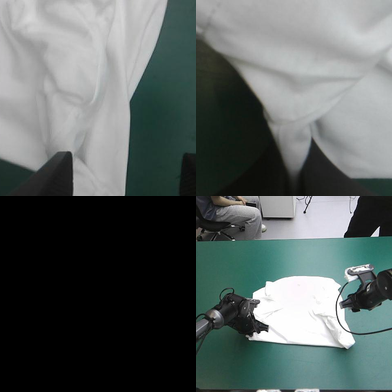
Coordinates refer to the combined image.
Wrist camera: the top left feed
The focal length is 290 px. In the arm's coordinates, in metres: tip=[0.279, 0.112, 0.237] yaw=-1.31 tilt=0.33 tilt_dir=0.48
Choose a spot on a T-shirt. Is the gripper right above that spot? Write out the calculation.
T-shirt: pixel (23, 57)
Going straight down, the gripper lands at: (136, 125)
Gap right in the picture ≈ -0.108 m
Gap up in the picture ≈ 0.061 m
Picture right, in the arm's axes = (cos(yaw), sin(yaw)) = (cos(-1.31), sin(-1.31)) = (0.258, -0.966)
Picture up, in the arm's axes = (-sin(yaw), cos(yaw)) = (0.966, 0.258)
Move = gap right * picture right + gap up * picture up = -0.108 * (0.258, -0.966) + 0.061 * (0.966, 0.258) = (0.031, 0.120) m
New position = tip + move = (0.279, 0.112) + (0.031, 0.120) = (0.310, 0.232) m
Distance to move = sqrt(0.031^2 + 0.120^2) = 0.124 m
Lined up (within 0.02 m)? 0.124 >= 0.02, so no
